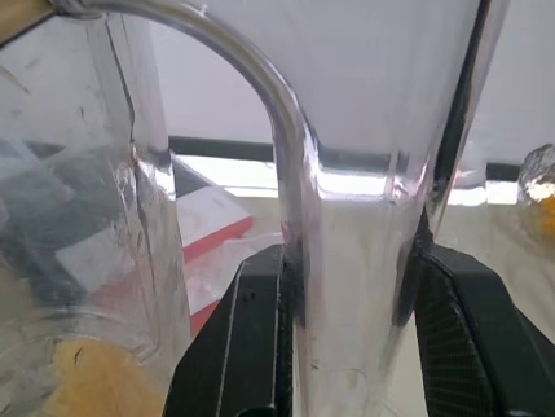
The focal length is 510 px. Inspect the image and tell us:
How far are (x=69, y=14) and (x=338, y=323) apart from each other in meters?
0.064

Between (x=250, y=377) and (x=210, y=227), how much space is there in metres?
0.407

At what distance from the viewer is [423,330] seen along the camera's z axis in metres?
0.084

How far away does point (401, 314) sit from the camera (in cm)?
9.2

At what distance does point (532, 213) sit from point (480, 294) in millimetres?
534

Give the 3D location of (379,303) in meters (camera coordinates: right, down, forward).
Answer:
(0.018, 0.017, 0.088)

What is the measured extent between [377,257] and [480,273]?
15mm

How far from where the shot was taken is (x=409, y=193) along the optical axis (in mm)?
75

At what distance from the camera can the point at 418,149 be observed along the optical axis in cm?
7.2

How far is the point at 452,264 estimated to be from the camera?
80mm

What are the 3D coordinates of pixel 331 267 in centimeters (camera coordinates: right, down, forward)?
(0.9, 1.0, 8.3)

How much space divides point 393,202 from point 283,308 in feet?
0.073

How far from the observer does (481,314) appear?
0.068 m

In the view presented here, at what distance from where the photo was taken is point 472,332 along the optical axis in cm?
6.6

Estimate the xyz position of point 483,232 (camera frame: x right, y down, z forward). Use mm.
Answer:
(222, 26, 553)

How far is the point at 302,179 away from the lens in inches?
2.95

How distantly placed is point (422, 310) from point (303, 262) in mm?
22

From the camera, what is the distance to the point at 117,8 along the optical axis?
6.0 centimetres
